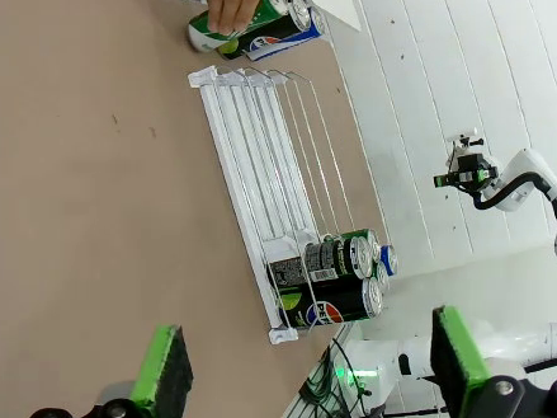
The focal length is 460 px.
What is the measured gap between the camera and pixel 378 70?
164.0cm

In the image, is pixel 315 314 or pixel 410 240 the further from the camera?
pixel 410 240

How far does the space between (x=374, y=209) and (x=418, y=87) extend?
66.0 centimetres

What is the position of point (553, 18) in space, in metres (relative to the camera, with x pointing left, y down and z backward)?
(-0.957, -0.665, -1.308)

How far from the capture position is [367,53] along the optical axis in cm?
164.2

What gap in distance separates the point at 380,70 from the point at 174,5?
47.99 inches

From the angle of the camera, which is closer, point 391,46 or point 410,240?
point 391,46

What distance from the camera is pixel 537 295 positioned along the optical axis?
1616mm

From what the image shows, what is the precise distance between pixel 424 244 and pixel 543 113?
68.5cm

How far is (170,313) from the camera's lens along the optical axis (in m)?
0.461

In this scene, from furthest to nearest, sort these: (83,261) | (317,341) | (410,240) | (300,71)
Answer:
(410,240) → (300,71) → (317,341) → (83,261)

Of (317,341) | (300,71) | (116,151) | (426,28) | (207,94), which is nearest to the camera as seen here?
(116,151)

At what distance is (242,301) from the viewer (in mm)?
579

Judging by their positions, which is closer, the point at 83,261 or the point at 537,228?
the point at 83,261

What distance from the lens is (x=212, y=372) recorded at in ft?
1.629

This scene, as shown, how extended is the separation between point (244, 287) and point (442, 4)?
1369mm

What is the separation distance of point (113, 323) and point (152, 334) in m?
0.050

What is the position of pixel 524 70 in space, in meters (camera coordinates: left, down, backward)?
(-0.864, -0.486, -1.408)

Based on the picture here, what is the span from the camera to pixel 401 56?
1589 mm

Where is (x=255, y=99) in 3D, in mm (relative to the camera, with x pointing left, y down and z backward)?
(38, -171, -710)

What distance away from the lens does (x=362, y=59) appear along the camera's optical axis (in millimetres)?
1657

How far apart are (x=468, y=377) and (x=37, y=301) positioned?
33.0 cm

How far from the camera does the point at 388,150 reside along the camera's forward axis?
67.21 inches
